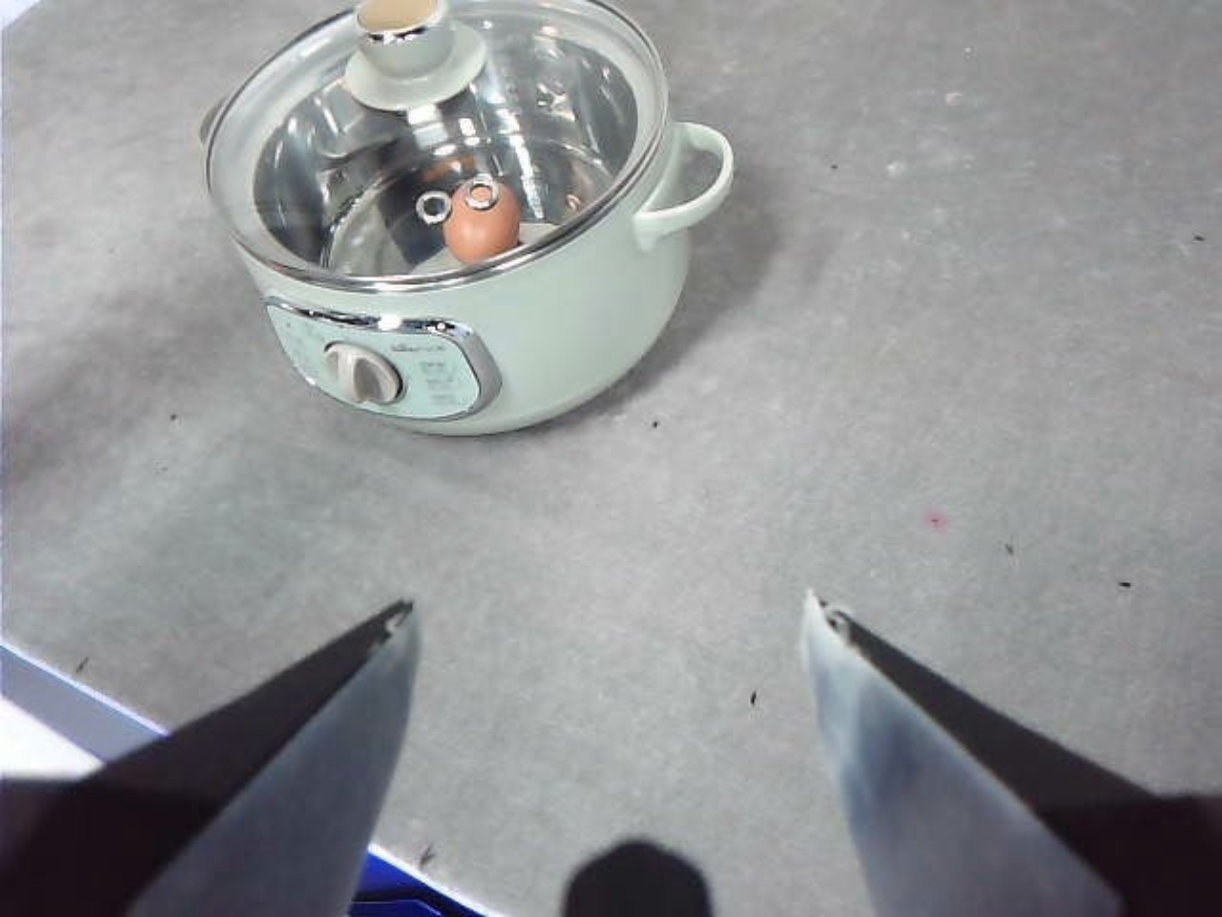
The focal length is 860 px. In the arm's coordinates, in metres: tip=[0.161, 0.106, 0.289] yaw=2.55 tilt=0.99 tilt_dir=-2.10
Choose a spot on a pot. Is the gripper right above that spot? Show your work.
Pot: at (554, 344)
Spot straight below the gripper: (684, 901)
Offset right in the image ≈ -0.052 m
Offset up in the image ≈ 0.236 m
Image right, in the arm's axes = (cos(yaw), sin(yaw)) = (cos(2.55), sin(2.55)) = (-0.830, 0.558)
Image up, in the arm's axes = (-sin(yaw), cos(yaw)) = (-0.558, -0.830)
Move = offset right × image right + offset up × image up = -0.052 × (-0.830, 0.558) + 0.236 × (-0.558, -0.830) = (-0.089, -0.225) m
Goal = tip + move = (0.161, 0.106) + (-0.089, -0.225) = (0.072, -0.119) m
Distance to move = √((-0.089)² + (-0.225)²) = 0.242 m
Lined up (within 0.02 m)? 0.242 ≥ 0.02, so no
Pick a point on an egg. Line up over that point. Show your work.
Egg: at (484, 222)
Spot straight below the gripper: (684, 901)
Offset right in the image ≈ -0.091 m
Offset up in the image ≈ 0.309 m
Image right, in the arm's axes = (cos(yaw), sin(yaw)) = (cos(2.55), sin(2.55)) = (-0.830, 0.558)
Image up, in the arm's axes = (-sin(yaw), cos(yaw)) = (-0.558, -0.830)
Move = offset right × image right + offset up × image up = -0.091 × (-0.830, 0.558) + 0.309 × (-0.558, -0.830) = (-0.097, -0.307) m
Goal = tip + move = (0.161, 0.106) + (-0.097, -0.307) = (0.064, -0.201) m
Distance to move = √((-0.097)² + (-0.307)²) = 0.322 m
Lined up before moving (within 0.02 m)? 0.322 ≥ 0.02, so no
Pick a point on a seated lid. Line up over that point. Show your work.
Seated lid: at (436, 144)
Spot straight below the gripper: (684, 901)
Offset right in the image ≈ -0.129 m
Offset up in the image ≈ 0.389 m
Image right, in the arm's axes = (cos(yaw), sin(yaw)) = (cos(2.55), sin(2.55)) = (-0.830, 0.558)
Image up, in the arm's axes = (-sin(yaw), cos(yaw)) = (-0.558, -0.830)
Move = offset right × image right + offset up × image up = -0.129 × (-0.830, 0.558) + 0.389 × (-0.558, -0.830) = (-0.110, -0.395) m
Goal = tip + move = (0.161, 0.106) + (-0.110, -0.395) = (0.051, -0.289) m
Distance to move = √((-0.110)² + (-0.395)²) = 0.410 m
Lined up before moving (within 0.02 m)? 0.410 ≥ 0.02, so no
